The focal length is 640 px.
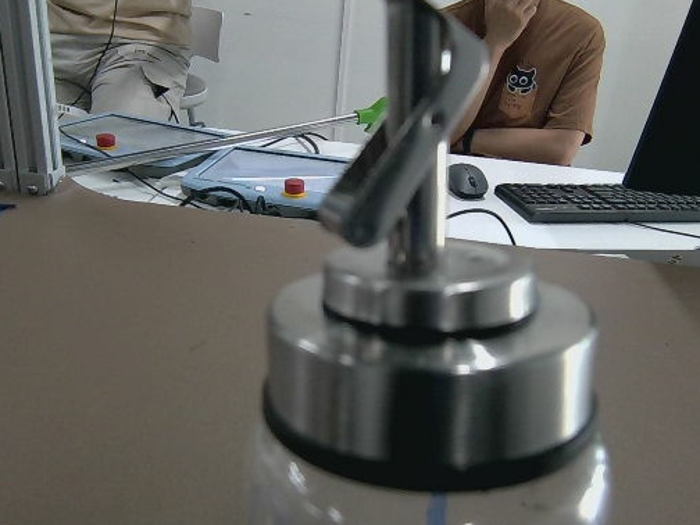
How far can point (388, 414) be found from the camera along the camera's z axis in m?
0.177

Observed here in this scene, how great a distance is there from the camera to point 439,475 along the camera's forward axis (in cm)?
17.7

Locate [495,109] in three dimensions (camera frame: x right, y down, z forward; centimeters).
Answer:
(34.1, -36.1, 150.7)

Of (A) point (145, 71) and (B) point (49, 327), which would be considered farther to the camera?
(A) point (145, 71)

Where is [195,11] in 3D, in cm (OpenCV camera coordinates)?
(-43.3, -70.2, 179.9)

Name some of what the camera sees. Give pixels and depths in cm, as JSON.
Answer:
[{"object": "keyboard", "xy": [631, 202], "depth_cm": 104.7}]

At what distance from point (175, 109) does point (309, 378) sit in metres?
1.560

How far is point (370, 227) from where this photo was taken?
0.186 metres

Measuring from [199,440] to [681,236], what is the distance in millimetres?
872

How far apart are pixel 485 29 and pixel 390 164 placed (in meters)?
1.441

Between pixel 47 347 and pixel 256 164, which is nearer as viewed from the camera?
pixel 47 347

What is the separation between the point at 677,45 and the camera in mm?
624

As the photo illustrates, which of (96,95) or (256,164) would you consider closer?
(256,164)

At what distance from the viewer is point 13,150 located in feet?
1.964

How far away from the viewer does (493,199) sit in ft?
3.478

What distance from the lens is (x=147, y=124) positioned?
1.184 metres

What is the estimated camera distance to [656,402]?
0.411 meters

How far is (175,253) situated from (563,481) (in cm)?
41.4
